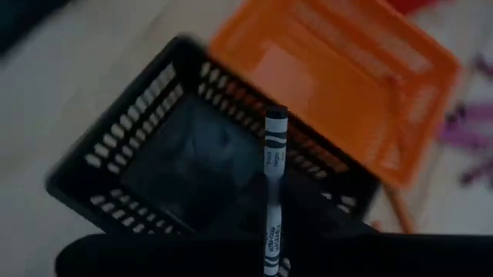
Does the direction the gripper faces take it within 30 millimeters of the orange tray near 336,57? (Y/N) N
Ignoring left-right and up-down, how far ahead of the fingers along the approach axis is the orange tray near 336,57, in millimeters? 138
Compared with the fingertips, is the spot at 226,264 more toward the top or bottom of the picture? bottom
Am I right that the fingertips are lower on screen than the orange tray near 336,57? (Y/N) Y
